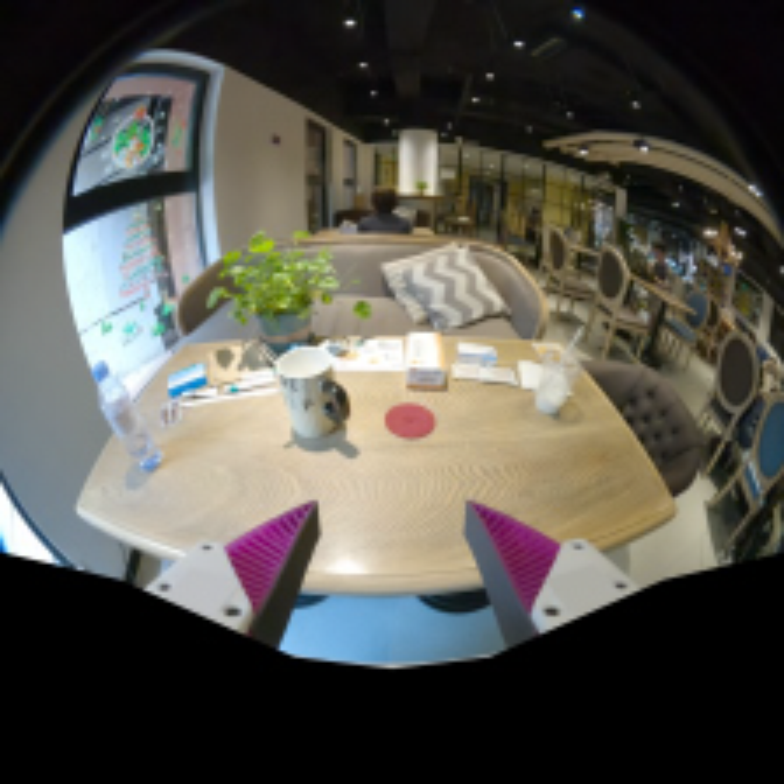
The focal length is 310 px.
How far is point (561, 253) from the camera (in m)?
2.45
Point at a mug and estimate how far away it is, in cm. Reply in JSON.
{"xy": [313, 393], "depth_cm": 44.2}
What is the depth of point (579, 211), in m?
4.84
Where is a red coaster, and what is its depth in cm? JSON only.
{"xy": [411, 421], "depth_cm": 54.1}
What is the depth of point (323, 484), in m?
0.43
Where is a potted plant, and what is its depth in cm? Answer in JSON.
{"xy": [278, 288], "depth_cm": 60.3}
